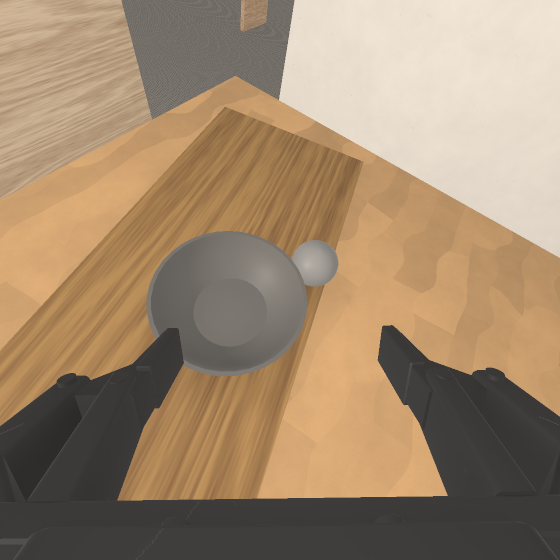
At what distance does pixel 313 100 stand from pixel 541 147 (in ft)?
1.37

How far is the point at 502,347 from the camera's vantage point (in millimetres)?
275

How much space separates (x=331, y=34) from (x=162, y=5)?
2.43m

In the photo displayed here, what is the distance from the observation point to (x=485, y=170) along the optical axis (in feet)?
1.60

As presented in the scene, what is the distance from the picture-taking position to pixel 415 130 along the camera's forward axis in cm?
50.3

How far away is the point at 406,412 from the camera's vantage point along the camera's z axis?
0.23m

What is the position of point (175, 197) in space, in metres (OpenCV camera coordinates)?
(-0.116, -0.091, 0.290)

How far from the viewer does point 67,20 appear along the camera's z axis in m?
0.42

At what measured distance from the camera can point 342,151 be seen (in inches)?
15.14

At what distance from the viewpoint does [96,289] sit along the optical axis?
229 mm

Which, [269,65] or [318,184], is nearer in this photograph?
[318,184]

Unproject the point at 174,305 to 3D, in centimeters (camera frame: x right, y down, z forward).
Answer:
(-8.8, 2.1, 21.8)

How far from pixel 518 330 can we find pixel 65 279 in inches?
18.11

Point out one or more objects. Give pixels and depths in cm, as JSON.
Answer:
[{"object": "ball", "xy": [316, 262], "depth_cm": 23.1}, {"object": "bowl", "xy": [228, 302], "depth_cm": 24.0}]

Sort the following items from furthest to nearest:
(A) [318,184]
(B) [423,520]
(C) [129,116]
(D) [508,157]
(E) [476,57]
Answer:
1. (C) [129,116]
2. (D) [508,157]
3. (E) [476,57]
4. (A) [318,184]
5. (B) [423,520]

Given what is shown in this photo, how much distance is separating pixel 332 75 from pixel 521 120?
332mm

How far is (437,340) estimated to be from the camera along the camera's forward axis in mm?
266

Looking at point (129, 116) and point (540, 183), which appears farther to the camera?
point (129, 116)
